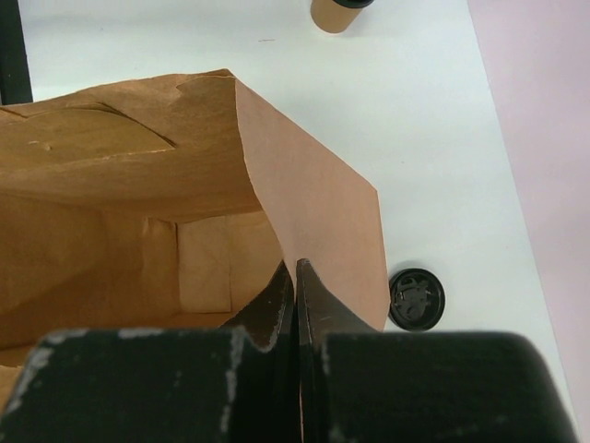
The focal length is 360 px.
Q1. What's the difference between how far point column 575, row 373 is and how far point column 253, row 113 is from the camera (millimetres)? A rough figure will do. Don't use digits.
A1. four hundred thirty-nine millimetres

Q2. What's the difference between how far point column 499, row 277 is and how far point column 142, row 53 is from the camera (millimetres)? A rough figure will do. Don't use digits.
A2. ninety-four millimetres

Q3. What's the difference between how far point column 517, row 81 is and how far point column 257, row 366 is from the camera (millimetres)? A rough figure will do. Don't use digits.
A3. five hundred thirty-one millimetres

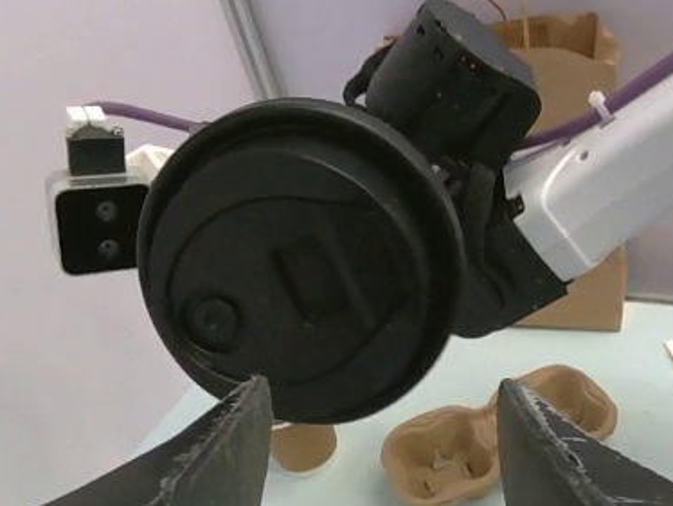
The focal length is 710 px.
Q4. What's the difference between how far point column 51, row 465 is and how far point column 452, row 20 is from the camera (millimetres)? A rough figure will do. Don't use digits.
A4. four hundred four millimetres

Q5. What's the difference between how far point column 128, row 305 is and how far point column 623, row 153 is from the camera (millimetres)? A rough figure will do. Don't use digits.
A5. four hundred eighty-three millimetres

